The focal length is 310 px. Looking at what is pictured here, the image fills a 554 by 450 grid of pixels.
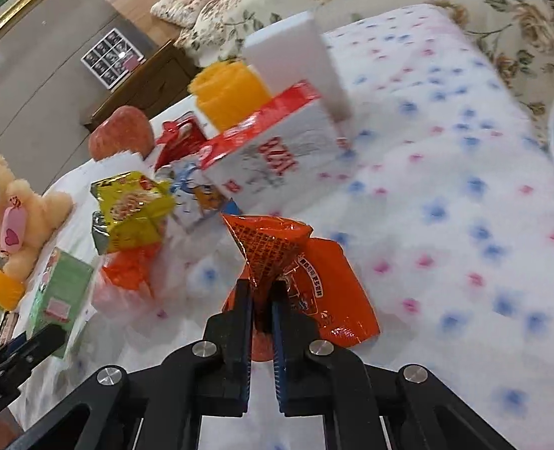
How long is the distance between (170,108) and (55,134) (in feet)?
4.191

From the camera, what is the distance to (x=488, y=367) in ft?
0.291

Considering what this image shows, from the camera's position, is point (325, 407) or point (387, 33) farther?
point (387, 33)

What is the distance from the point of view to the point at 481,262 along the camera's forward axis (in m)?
0.114

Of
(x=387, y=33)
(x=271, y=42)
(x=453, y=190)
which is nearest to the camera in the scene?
(x=453, y=190)

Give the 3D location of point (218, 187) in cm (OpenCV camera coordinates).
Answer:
(-3.7, -2.4, 19.1)

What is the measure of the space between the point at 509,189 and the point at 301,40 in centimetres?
14.3

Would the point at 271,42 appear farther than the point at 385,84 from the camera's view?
No

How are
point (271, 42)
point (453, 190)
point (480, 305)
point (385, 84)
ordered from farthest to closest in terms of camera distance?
point (385, 84) > point (271, 42) > point (453, 190) > point (480, 305)

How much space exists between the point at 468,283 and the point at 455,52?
0.186 metres

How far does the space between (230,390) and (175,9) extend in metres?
1.680

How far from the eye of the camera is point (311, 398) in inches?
2.65

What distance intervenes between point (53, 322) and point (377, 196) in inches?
9.48

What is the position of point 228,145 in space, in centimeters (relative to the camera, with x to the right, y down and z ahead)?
(-2.9, -4.9, 18.2)

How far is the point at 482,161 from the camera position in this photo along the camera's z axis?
0.443 feet

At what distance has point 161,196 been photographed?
0.181 metres

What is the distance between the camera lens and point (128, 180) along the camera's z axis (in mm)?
187

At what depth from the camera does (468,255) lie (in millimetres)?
119

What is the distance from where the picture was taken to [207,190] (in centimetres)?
20.0

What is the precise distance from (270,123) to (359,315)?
116 millimetres

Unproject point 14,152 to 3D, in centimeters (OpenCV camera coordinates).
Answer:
(-131.2, -34.7, 110.0)

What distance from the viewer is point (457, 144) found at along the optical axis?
14.7 cm

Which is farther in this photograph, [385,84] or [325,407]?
[385,84]
